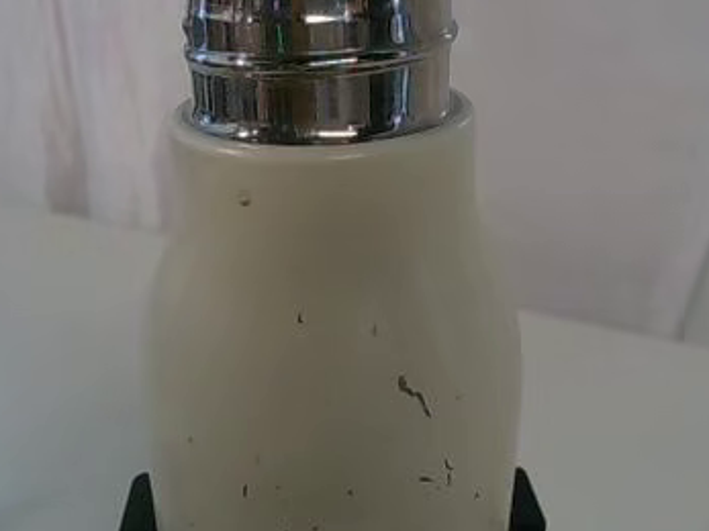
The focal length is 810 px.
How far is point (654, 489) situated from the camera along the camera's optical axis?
379mm

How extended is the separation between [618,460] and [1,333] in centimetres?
37.0

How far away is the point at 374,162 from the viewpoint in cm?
11.4

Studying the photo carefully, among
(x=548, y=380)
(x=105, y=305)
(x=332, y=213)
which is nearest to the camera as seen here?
(x=332, y=213)

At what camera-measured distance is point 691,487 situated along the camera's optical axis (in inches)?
14.99

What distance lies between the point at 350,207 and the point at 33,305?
474mm

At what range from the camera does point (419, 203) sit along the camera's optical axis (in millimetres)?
119

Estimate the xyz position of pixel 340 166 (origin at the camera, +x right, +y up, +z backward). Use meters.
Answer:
(-0.002, 0.014, -0.113)

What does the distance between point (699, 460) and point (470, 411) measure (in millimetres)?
307

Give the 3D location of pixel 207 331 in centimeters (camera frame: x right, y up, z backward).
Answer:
(-2.3, -1.0, -12.6)

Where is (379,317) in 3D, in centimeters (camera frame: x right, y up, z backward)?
(0.3, -0.8, -12.1)

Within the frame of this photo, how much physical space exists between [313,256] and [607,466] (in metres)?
0.319

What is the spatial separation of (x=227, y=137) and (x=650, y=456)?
34.3cm

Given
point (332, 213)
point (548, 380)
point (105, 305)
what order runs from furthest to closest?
point (105, 305) → point (548, 380) → point (332, 213)

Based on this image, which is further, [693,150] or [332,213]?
[693,150]

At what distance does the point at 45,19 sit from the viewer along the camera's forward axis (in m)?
0.678

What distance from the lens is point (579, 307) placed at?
1.814 feet

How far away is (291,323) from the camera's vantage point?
0.395 feet

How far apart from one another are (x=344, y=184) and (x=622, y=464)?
1.073 ft

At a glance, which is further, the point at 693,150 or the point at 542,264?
the point at 542,264

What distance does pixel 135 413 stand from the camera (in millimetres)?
429

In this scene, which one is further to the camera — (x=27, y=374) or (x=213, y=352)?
(x=27, y=374)

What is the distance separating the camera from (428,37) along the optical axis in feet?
0.380
